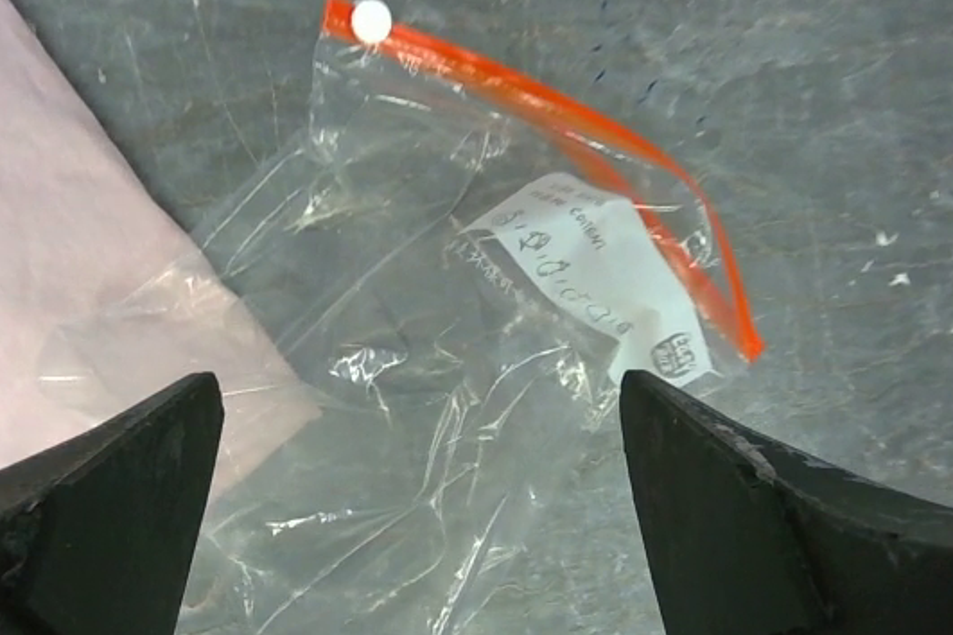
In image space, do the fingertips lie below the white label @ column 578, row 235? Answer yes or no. yes
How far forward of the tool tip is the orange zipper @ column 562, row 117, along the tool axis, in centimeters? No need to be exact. 20 cm
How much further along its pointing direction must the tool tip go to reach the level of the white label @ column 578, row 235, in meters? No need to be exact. 0.12 m
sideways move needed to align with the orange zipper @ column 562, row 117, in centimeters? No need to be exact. 7 cm right
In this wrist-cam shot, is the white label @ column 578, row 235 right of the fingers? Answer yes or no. yes
